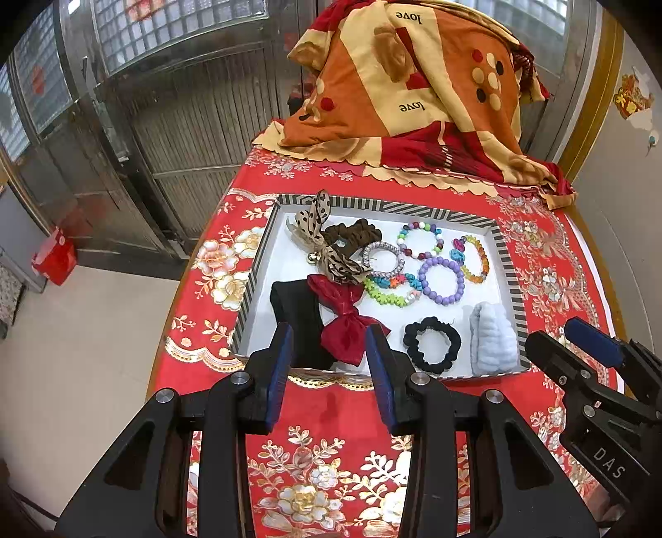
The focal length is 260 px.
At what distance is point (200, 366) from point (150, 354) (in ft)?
3.75

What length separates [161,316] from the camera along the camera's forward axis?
1.14 metres

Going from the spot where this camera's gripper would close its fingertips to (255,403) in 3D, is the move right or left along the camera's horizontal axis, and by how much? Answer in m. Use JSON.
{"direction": "left", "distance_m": 0.023}

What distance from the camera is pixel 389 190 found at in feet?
1.33

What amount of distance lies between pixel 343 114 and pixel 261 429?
518 mm

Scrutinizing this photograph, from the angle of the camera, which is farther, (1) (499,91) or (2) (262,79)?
(2) (262,79)

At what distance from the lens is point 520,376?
233 mm

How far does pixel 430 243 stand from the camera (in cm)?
33.9

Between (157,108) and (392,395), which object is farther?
(157,108)

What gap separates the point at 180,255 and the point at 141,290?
335 millimetres

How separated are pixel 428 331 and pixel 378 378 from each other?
0.671ft

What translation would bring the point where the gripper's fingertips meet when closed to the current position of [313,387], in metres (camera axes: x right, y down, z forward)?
(-0.014, 0.085, 0.113)

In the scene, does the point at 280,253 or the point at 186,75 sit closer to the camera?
the point at 280,253

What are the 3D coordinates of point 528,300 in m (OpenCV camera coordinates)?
(0.296, 0.044, 0.290)

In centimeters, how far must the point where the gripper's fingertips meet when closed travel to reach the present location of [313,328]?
10.9

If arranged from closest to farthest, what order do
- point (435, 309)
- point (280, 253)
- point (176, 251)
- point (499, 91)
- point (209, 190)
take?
point (435, 309)
point (280, 253)
point (499, 91)
point (209, 190)
point (176, 251)

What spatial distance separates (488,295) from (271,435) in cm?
31.3

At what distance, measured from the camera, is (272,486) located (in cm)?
18.3

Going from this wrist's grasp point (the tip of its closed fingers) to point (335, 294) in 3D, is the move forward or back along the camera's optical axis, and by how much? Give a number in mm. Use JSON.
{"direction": "forward", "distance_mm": 143}

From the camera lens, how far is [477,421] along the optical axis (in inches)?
2.44

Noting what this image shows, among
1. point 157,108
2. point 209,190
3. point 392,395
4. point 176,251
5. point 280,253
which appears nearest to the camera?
point 392,395

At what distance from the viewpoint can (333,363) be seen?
0.808ft

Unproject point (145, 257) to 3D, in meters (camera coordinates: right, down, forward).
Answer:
(-1.145, -0.085, 1.303)

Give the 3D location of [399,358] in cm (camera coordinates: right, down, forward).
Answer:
(2.8, 3.4, 9.3)

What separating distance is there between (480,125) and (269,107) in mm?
571

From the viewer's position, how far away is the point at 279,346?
0.10 m

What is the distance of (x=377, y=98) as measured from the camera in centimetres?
42.7
